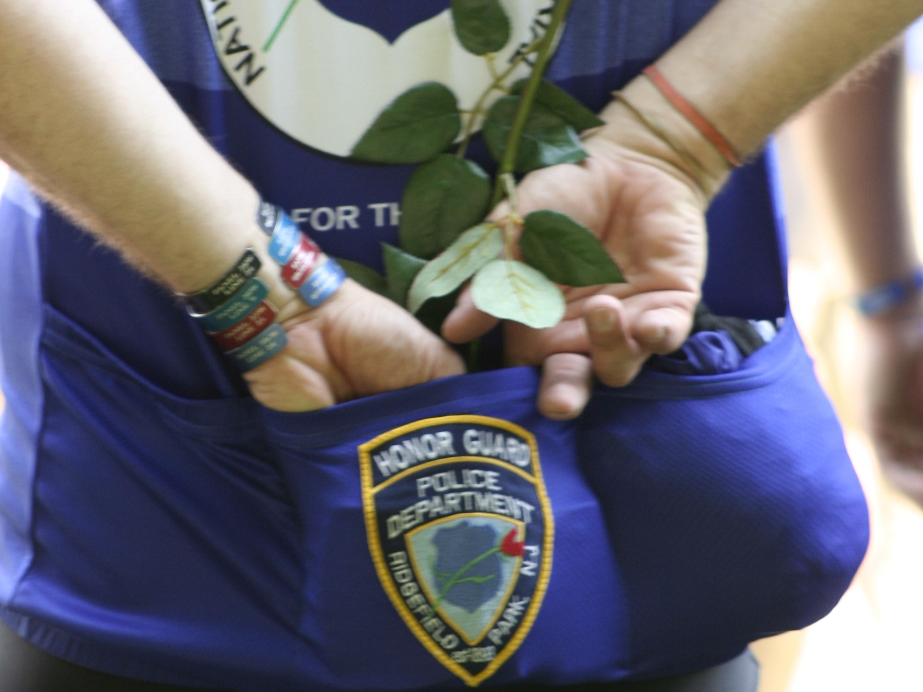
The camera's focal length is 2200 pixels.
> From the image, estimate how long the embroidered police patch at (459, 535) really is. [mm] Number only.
119
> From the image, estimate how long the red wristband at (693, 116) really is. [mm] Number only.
64
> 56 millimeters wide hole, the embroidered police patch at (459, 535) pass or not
No
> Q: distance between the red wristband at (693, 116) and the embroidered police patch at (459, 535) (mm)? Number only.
226
